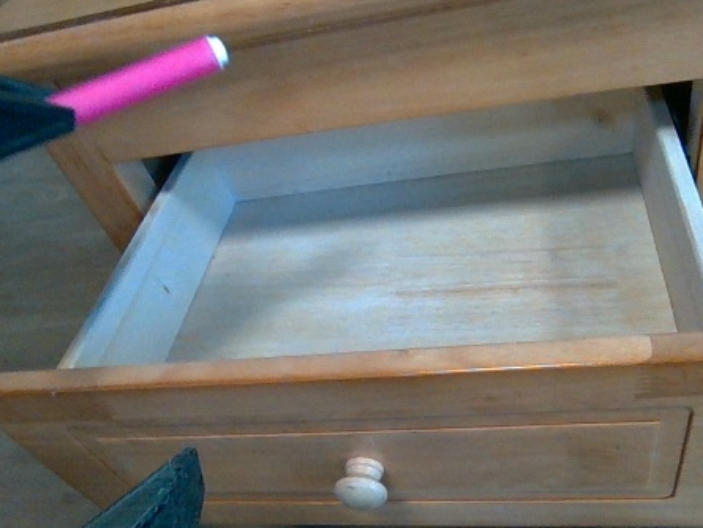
How far forward until the jaws are level with the round knob? Use millimetres. No need to be exact. 137 mm
From the tips of the fingers, how far forward along the approach axis is the drawer at (476,301)? Use millimetres. No need to be exact. 288 mm
Horizontal and vertical move so the jaws point at the round knob? Use millimetres. No need to be exact. 26 mm left, 142 mm down
